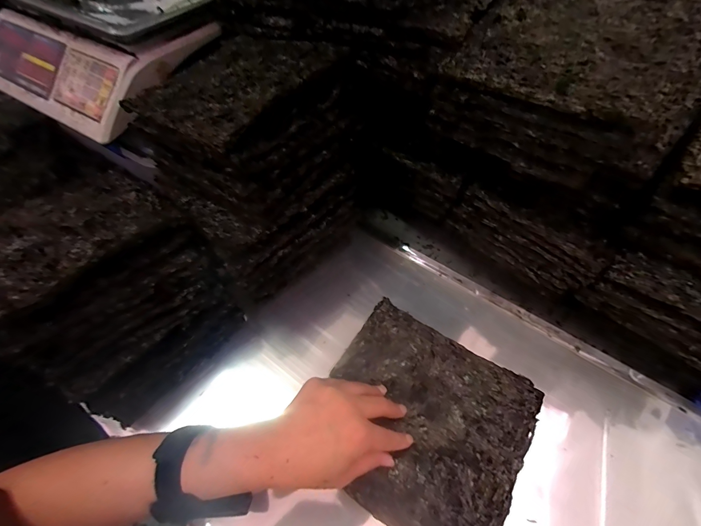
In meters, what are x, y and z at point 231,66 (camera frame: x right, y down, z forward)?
(-0.137, -0.227, 0.374)

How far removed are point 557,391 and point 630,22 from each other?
0.425 m

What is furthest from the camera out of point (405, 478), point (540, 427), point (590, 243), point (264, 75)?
point (540, 427)

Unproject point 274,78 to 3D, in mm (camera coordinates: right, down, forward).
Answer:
(-75, -183, 322)

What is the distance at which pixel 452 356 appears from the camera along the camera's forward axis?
1.187ft

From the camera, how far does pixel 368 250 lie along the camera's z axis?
1.775 feet

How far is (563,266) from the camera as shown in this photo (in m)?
0.392

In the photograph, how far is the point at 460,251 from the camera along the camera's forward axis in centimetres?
55.6

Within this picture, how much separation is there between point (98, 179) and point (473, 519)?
55.6 centimetres

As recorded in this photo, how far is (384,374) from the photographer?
0.361 metres

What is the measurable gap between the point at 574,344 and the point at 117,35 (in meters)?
0.728

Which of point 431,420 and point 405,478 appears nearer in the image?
point 405,478

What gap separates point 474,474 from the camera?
300 millimetres

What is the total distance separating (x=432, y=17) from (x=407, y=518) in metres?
0.475

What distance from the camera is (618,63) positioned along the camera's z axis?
273 mm

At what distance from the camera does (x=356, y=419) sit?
10.97 inches

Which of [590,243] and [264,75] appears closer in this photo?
[264,75]

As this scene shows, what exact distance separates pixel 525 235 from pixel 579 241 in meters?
0.056

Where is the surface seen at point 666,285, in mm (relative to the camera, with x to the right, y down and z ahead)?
(326, 23, 334)

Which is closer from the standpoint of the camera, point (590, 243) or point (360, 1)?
point (360, 1)

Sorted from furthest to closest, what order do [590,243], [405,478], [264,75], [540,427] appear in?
[540,427], [590,243], [264,75], [405,478]

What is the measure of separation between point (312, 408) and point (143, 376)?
208 millimetres

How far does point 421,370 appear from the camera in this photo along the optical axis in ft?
1.172
